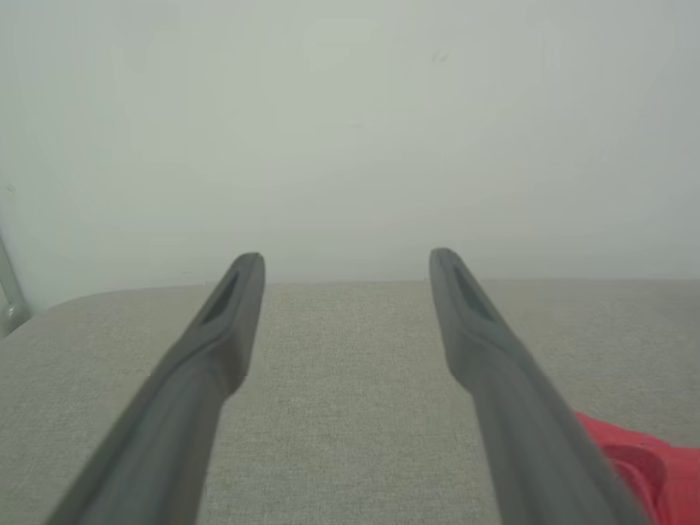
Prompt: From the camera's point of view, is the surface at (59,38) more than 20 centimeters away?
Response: Yes.

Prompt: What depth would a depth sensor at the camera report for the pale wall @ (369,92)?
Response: ~56.1 centimeters.

